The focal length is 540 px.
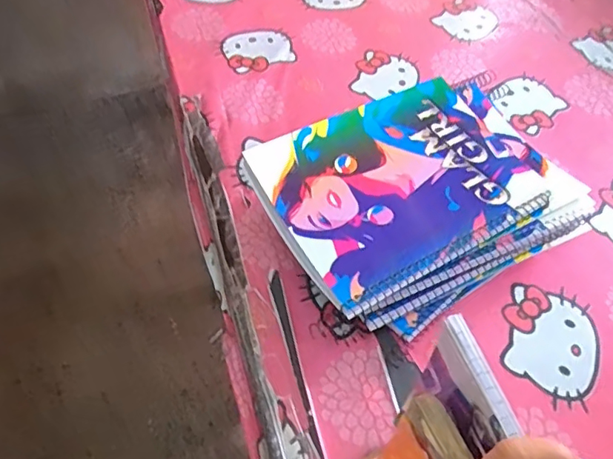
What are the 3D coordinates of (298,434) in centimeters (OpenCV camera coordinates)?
(-0.5, 13.4, 35.3)

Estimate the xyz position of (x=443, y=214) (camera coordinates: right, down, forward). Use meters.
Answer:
(0.102, -0.011, 0.405)

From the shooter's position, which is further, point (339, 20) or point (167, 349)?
point (167, 349)

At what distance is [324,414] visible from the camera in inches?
14.36

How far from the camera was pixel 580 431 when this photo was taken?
36.6cm

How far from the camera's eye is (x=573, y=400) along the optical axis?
37.8cm

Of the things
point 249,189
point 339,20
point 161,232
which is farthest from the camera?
point 161,232

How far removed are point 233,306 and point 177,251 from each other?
1272mm

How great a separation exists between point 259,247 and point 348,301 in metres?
0.118

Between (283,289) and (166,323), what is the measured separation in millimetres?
1062

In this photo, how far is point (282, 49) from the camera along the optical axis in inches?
23.83

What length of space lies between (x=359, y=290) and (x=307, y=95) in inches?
10.68

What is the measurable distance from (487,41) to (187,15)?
0.355m

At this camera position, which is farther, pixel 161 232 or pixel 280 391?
pixel 161 232

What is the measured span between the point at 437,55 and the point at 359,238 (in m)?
0.329

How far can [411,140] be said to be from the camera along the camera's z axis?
441 millimetres

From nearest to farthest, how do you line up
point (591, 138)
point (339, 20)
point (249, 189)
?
point (249, 189) < point (591, 138) < point (339, 20)

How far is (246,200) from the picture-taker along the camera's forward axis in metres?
0.475

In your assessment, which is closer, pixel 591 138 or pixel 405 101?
pixel 405 101

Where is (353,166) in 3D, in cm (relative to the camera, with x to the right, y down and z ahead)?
(3.7, -4.9, 42.2)

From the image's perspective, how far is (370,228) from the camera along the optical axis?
39.3cm

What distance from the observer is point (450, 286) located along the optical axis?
1.303 feet

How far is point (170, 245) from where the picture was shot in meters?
1.626
